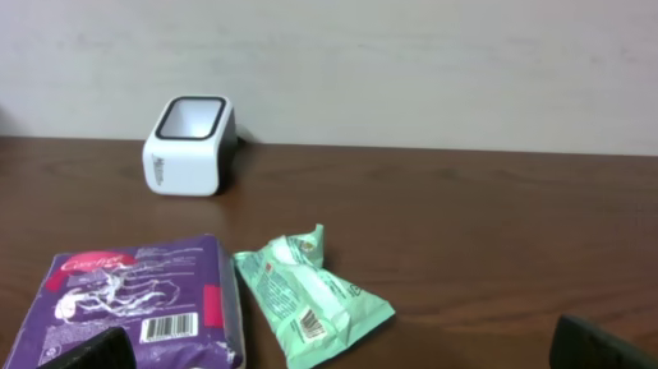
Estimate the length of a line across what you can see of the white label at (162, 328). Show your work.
True size ≈ 3.2 cm
Opposite edges: (142, 331), (197, 324)
Size in the image = √((197 − 142)² + (331 − 324)²) = 55 px
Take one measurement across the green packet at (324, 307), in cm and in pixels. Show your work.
True size ≈ 9.5 cm
Opposite edges: (289, 236), (345, 348)
Size in the image = √((345 − 289)² + (348 − 236)²) = 125 px
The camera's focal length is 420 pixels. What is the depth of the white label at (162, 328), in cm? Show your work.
Distance = focal length × true size ÷ size in the image = 420 × 3.2 ÷ 55 = 24.4 cm
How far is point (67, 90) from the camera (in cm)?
60.8
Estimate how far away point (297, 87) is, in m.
0.57
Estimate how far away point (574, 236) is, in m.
0.41
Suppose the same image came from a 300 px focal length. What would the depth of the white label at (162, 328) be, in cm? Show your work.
Distance = focal length × true size ÷ size in the image = 300 × 3.2 ÷ 55 = 17.5 cm
